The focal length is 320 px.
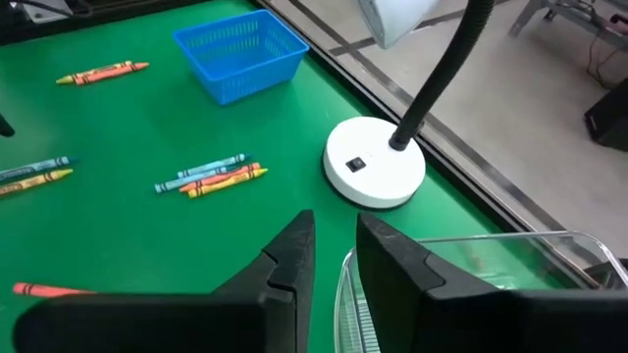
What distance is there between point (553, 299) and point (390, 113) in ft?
1.447

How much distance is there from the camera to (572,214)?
154.9 centimetres

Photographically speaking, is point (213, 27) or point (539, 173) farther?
point (539, 173)

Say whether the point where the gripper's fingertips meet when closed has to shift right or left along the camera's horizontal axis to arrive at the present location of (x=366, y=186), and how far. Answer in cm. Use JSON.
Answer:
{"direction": "right", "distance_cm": 5.1}

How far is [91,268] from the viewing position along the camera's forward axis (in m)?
0.292

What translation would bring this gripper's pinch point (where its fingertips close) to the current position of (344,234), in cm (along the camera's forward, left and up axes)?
(24.2, -2.7, -4.9)

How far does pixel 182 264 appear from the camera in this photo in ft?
1.006

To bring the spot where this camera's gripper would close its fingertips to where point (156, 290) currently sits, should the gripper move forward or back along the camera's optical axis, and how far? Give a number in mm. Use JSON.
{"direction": "forward", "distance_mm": 181}

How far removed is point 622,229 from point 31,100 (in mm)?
2211

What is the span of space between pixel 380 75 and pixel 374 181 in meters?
1.753

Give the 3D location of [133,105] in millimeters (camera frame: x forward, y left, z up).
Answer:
(411, 229, 88)

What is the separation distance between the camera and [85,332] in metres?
0.033

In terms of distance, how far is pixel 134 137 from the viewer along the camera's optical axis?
0.382 m

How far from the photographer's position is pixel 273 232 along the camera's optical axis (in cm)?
33.9

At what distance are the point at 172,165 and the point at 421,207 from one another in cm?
29.9

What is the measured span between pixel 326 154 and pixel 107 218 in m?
0.241

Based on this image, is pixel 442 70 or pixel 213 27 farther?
pixel 213 27

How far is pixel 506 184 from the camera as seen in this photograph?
1.591 m

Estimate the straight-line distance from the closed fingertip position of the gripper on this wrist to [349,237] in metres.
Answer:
0.248

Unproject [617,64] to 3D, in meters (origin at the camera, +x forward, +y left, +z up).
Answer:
(2.296, -2.225, 0.792)

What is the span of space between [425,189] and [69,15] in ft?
1.836

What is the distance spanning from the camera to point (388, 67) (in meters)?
2.029

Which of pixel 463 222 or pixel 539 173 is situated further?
pixel 539 173

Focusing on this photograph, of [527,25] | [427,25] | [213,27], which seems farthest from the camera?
[527,25]

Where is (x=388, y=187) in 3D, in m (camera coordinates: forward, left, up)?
(0.360, -0.087, -0.016)

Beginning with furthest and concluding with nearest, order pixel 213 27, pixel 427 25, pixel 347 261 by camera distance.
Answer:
1. pixel 427 25
2. pixel 213 27
3. pixel 347 261

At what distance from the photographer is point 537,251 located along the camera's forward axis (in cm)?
32.5
